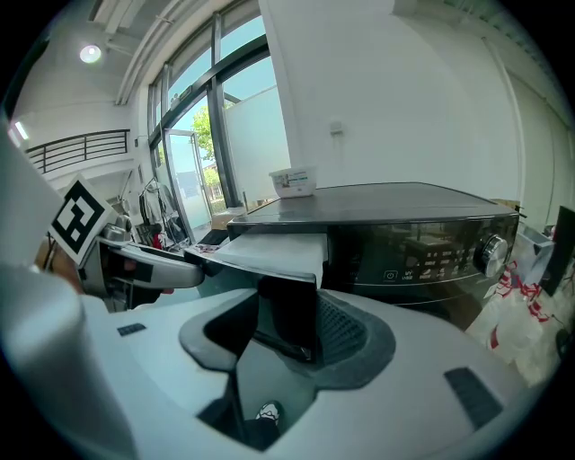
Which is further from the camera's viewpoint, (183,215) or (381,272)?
(183,215)

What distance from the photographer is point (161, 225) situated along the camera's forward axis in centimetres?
206.4

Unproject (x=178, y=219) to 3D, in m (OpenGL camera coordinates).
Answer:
(-2.145, 0.111, -2.231)

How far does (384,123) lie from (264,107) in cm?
117.0

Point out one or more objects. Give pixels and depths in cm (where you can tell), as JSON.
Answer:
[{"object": "panel", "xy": [289, 310]}, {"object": "control knob", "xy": [490, 254]}, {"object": "small labelled box", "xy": [293, 182], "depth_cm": 41.8}]

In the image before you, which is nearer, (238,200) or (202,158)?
(238,200)

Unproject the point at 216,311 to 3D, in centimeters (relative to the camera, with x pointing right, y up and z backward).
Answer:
(-3.8, -4.6, -6.0)

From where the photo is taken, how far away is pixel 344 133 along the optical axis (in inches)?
30.58

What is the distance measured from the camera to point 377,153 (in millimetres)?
743

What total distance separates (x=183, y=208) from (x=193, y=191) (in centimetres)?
42.1

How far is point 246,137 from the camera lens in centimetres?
133.8

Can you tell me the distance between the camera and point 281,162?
1289 mm

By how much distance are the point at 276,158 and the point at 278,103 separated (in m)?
0.585

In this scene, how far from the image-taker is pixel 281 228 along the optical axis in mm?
171

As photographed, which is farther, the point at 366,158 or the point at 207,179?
the point at 207,179

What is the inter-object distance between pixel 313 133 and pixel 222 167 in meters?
1.150

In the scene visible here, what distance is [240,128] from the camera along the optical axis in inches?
52.44

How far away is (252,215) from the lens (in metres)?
0.241
